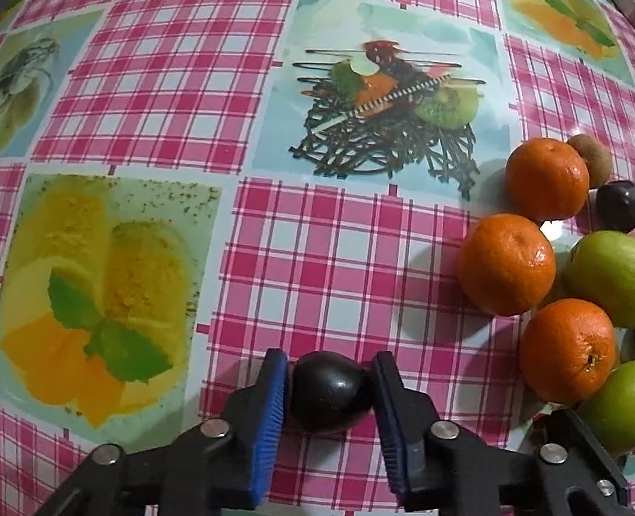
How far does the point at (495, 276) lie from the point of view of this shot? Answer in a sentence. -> It's about 11.0 centimeters away.
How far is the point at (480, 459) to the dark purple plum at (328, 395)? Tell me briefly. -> Approximately 5.3 centimeters.
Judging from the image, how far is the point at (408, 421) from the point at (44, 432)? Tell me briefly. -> Estimated: 15.7 centimeters.
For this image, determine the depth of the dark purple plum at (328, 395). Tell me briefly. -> Estimated at 10.5 centimeters.
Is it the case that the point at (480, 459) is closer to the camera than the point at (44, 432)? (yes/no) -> yes
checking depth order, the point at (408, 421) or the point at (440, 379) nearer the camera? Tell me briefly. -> The point at (408, 421).
